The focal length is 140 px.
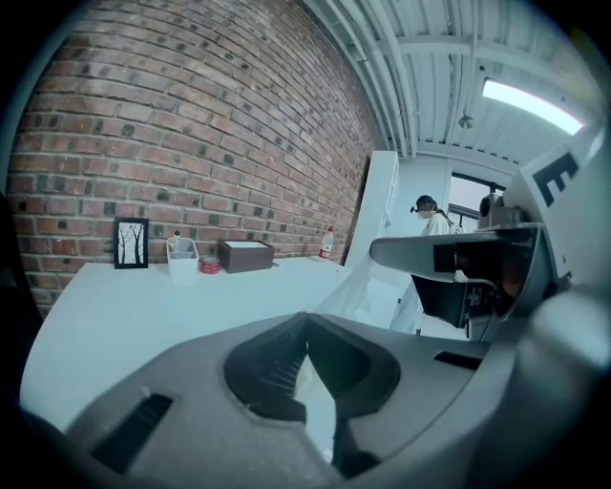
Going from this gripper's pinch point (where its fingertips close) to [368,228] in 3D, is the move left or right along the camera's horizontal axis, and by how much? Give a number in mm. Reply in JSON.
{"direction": "right", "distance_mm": 609}

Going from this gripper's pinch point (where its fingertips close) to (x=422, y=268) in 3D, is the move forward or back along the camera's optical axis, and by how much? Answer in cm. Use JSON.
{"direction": "back", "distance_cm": 2.0}

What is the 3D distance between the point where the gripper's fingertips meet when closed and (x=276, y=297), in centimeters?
33.9

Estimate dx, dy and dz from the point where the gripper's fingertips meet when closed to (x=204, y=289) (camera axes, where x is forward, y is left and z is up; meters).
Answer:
(0.228, 0.285, -0.076)

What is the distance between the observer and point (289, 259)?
32.17 inches

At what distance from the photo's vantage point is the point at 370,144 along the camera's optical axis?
4.524 feet

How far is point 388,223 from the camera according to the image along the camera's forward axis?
6.286 ft

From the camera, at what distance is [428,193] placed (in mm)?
1864

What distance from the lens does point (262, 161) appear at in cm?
56.1

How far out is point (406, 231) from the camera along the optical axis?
2.05 metres

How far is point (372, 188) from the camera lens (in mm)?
1315

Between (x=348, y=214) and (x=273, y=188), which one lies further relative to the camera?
(x=348, y=214)

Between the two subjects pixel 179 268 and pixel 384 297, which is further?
pixel 384 297

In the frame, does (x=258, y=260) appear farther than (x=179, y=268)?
Yes

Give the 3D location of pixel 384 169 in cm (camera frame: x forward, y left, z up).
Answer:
(125.1, -78.2, 73.3)

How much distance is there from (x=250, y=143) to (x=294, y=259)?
2.056 feet

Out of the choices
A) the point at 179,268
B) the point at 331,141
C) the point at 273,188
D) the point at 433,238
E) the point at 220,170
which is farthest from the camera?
the point at 331,141

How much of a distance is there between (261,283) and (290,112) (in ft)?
2.61

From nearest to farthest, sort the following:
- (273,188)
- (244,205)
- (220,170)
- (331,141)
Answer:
(220,170)
(244,205)
(273,188)
(331,141)

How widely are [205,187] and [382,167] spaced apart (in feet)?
4.93

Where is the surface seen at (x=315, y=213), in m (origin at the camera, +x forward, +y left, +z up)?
(0.954, -0.064, 0.197)

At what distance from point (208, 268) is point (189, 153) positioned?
1.272 ft

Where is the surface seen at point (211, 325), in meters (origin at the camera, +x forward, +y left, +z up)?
(0.239, 0.193, -0.169)

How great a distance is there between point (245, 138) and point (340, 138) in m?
0.76

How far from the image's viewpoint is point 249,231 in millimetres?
621

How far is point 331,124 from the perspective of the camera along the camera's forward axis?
2.664ft

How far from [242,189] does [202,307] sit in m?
0.45
